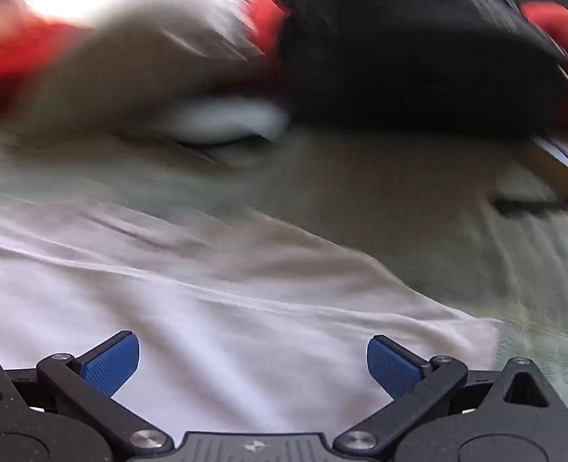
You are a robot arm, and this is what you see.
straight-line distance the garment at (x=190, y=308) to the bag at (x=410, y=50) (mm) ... 281
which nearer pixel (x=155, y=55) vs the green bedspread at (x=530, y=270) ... green bedspread at (x=530, y=270)
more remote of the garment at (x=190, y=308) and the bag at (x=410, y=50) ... bag
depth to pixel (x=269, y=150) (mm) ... 355
